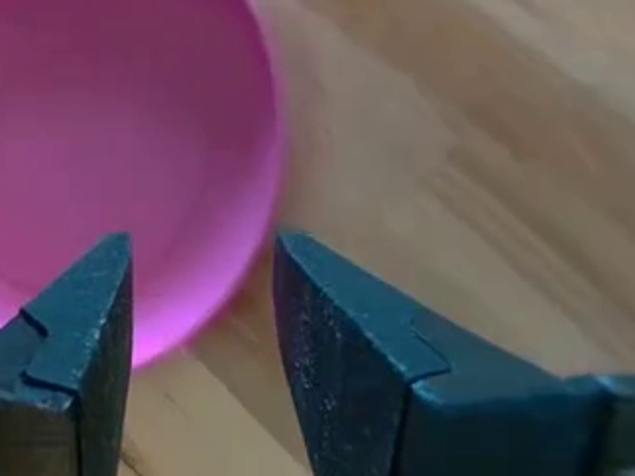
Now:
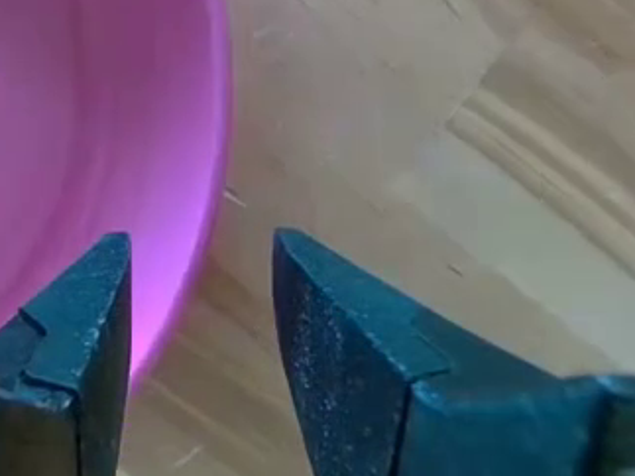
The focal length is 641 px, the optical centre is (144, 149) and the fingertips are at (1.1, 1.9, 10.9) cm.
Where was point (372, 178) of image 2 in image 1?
[376, 215]
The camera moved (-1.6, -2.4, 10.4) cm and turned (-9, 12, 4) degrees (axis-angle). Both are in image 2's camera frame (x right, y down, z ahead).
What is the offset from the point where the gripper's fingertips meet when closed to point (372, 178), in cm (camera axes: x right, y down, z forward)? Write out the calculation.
Same point in image 1: (376, 215)
Lens distortion: small
Corrected for the turn = (376, 215) rotated by (9, -12, -4) degrees = (233, 102)
Disparity in x = 233 − 372 = -139 px
Pixels from centre = 233 − 144 = 89 px
Depth = (focal length × move right − pixels from centre × move ahead) / disparity = (641 × (-1.6) − 89 × 10.4) / (-139) = (-1025.6 − 925.6) / (-139) = -1951.2 / (-139) = 14.0 cm
Right of the camera = (x − centre x) × depth / focal length = (372 − 144) × 14.0 / 641 = 5.0 cm
Down from the camera = (y − centre y) × depth / focal length = (178 − 149) × 14.0 / 641 = 0.6 cm
Offset = (right, down, depth) − fingertips = (5.0, 0.6, 14.0) − (1.1, 1.9, 10.9) = (3.9, -1.3, 3.1) cm
Is that point where the fingertips would close? no
